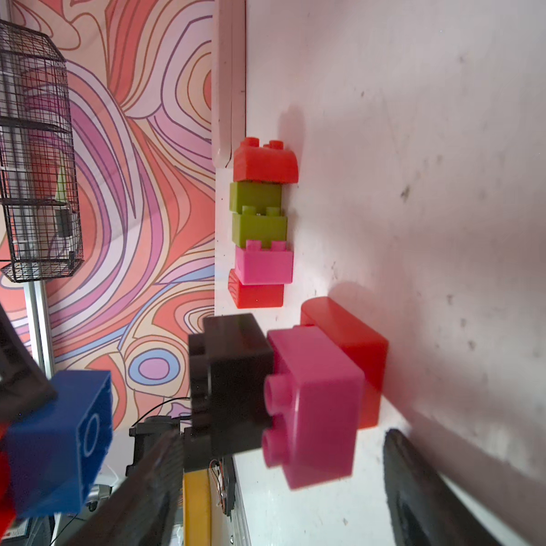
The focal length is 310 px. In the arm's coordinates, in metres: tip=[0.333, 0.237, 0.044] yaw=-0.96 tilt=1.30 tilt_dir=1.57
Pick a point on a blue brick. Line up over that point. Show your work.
Blue brick: at (61, 444)
Where the gripper would land: (287, 446)
Offset right in the image ≈ -0.023 m
Offset up in the image ≈ -0.001 m
Image right, in the arm's axes = (cos(yaw), sin(yaw)) = (cos(-0.96), sin(-0.96)) = (0.574, -0.819)
Image up, in the arm's axes = (-sin(yaw), cos(yaw)) = (0.819, 0.574)
Move = offset right × image right + offset up × image up = -0.023 × (0.574, -0.819) + (-0.001) × (0.819, 0.574) = (-0.014, 0.018) m
New position = tip + move = (0.333, 0.237) + (-0.014, 0.018) = (0.319, 0.255) m
Distance to move = √((-0.014)² + 0.018²) = 0.023 m
Lined up to begin with (within 0.02 m)? 0.023 ≥ 0.02, so no
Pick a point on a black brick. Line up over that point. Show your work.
Black brick: at (236, 373)
Where the gripper would land: (287, 446)
Offset right in the image ≈ -0.004 m
Offset up in the image ≈ 0.021 m
Image right, in the arm's axes = (cos(yaw), sin(yaw)) = (cos(-0.96), sin(-0.96)) = (0.574, -0.819)
Image up, in the arm's axes = (-sin(yaw), cos(yaw)) = (0.819, 0.574)
Move = offset right × image right + offset up × image up = -0.004 × (0.574, -0.819) + 0.021 × (0.819, 0.574) = (0.015, 0.015) m
New position = tip + move = (0.333, 0.237) + (0.015, 0.015) = (0.348, 0.252) m
Distance to move = √(0.015² + 0.015²) = 0.021 m
Lined up to begin with (within 0.02 m)? 0.021 ≥ 0.02, so no
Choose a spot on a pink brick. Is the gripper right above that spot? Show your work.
Pink brick: at (312, 401)
Where the gripper would land: (287, 446)
Offset right in the image ≈ 0.015 m
Offset up in the image ≈ 0.016 m
Image right, in the arm's axes = (cos(yaw), sin(yaw)) = (cos(-0.96), sin(-0.96)) = (0.574, -0.819)
Image up, in the arm's axes = (-sin(yaw), cos(yaw)) = (0.819, 0.574)
Move = offset right × image right + offset up × image up = 0.015 × (0.574, -0.819) + 0.016 × (0.819, 0.574) = (0.022, -0.003) m
New position = tip + move = (0.333, 0.237) + (0.022, -0.003) = (0.355, 0.234) m
Distance to move = √(0.022² + (-0.003)²) = 0.022 m
Lined up (within 0.02 m)? 0.022 ≥ 0.02, so no
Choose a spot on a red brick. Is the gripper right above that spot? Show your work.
Red brick: at (359, 349)
Where the gripper would land: (287, 446)
Offset right in the image ≈ 0.003 m
Offset up in the image ≈ 0.027 m
Image right, in the arm's axes = (cos(yaw), sin(yaw)) = (cos(-0.96), sin(-0.96)) = (0.574, -0.819)
Image up, in the arm's axes = (-sin(yaw), cos(yaw)) = (0.819, 0.574)
Move = offset right × image right + offset up × image up = 0.003 × (0.574, -0.819) + 0.027 × (0.819, 0.574) = (0.024, 0.013) m
New position = tip + move = (0.333, 0.237) + (0.024, 0.013) = (0.357, 0.250) m
Distance to move = √(0.024² + 0.013²) = 0.027 m
Lined up (within 0.02 m)? 0.027 ≥ 0.02, so no
